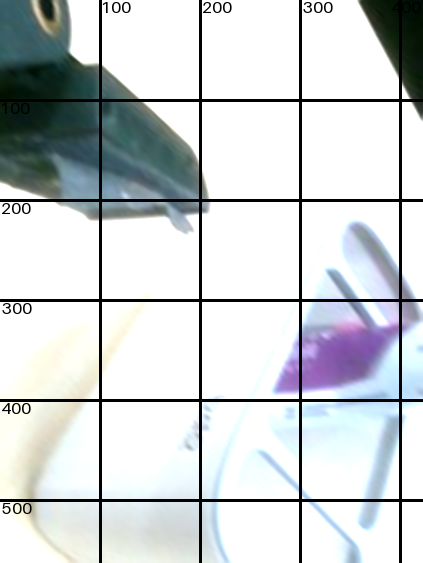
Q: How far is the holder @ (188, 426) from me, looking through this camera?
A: It's 182 mm away.
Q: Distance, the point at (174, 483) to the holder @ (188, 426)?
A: Approximately 21 mm.
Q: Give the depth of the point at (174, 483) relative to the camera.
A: I'd say 166 mm.
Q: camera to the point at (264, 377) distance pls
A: About 176 mm.
